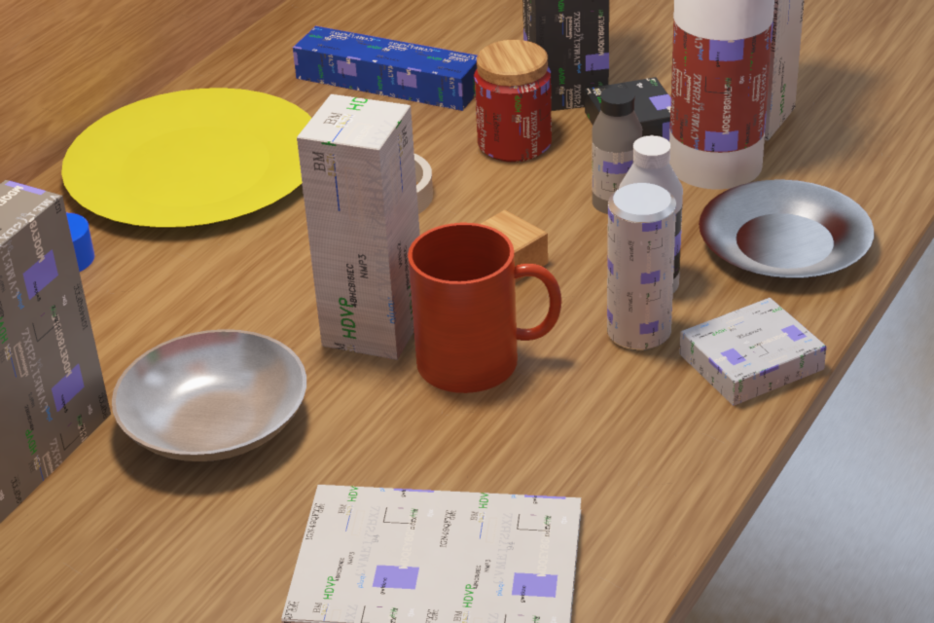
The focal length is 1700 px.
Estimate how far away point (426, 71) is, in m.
1.698
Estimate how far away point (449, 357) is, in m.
1.337
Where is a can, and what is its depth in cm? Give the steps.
Position in the image: (640, 266)
Edges: (639, 350), (642, 183)
Apparent size = sqrt((642 - 639)**2 + (350 - 183)**2) = 167 px
Physical size ~ 13.9 cm
Depth = focal length * physical size / apparent size = 1700 * 13.9 / 167 = 141.5 cm
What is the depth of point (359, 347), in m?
1.398
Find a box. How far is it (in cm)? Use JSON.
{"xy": [386, 67], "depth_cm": 171.6}
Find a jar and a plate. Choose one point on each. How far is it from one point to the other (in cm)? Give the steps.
Jar: pixel (513, 100), depth ~ 158.0 cm
Plate: pixel (786, 228), depth ~ 151.3 cm
Difference in the image plane ~ 27.1 cm
Depth difference = 158.0 - 151.3 = 6.7 cm
Distance = sqrt(difference in the image plane**2 + depth difference**2) = sqrt(27.1**2 + 6.7**2) = 27.9 cm
